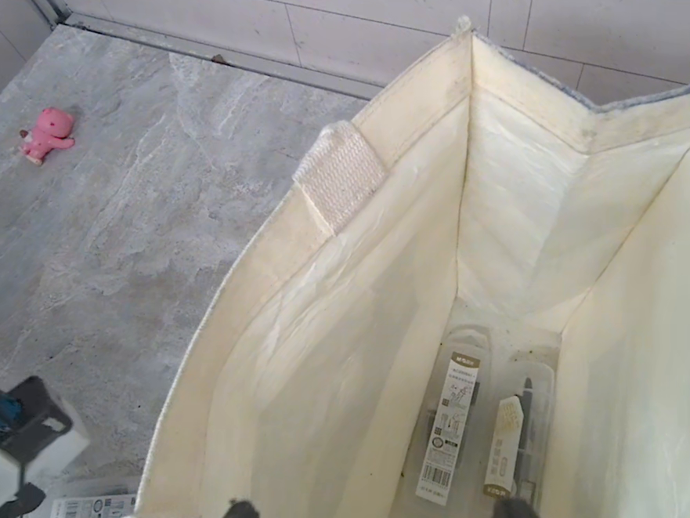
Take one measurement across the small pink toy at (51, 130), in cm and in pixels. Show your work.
Real span ≈ 6.9 cm
Edge pixels: (20, 149), (72, 119)
Apparent span = √((72 - 20)² + (149 - 119)²) = 60 px
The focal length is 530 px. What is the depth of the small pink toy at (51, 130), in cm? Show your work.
Distance = focal length · real span / apparent span = 530 · 6.9 / 60 = 61.0 cm
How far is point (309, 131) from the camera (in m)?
0.610
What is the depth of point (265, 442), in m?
0.270
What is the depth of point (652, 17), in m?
0.441
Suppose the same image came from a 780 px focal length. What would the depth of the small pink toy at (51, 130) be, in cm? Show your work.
Distance = focal length · real span / apparent span = 780 · 6.9 / 60 = 89.7 cm
